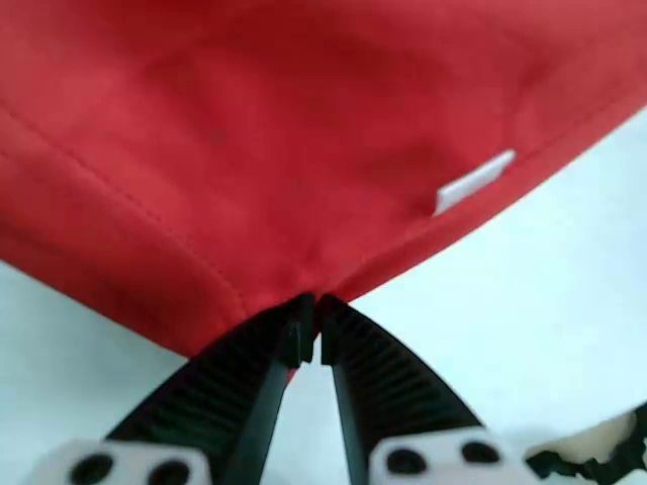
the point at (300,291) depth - 130mm.
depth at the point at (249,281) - 127mm.
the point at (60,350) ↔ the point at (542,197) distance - 129mm.
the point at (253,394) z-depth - 91mm.
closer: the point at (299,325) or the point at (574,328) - The point at (299,325).
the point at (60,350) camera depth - 116mm.
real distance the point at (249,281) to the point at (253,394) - 41mm.
